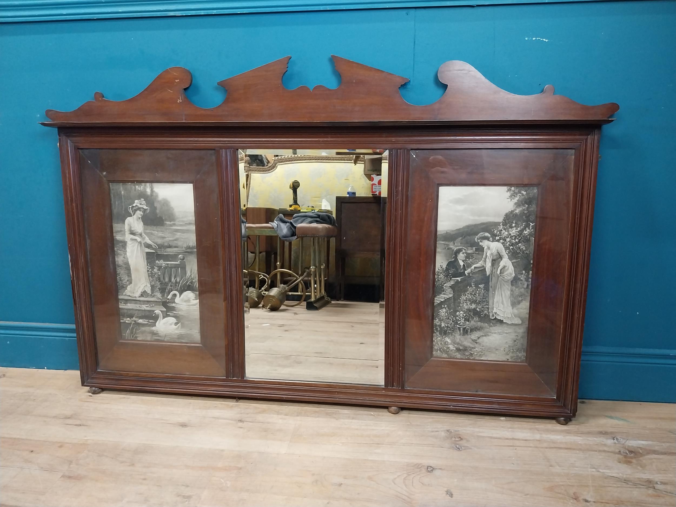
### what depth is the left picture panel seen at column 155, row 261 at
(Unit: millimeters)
1139 mm.

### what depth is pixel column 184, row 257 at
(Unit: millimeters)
1127 mm.

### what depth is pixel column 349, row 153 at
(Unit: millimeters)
1067 mm.

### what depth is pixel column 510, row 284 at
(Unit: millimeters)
1053 mm.

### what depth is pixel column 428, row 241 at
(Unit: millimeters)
1057 mm.

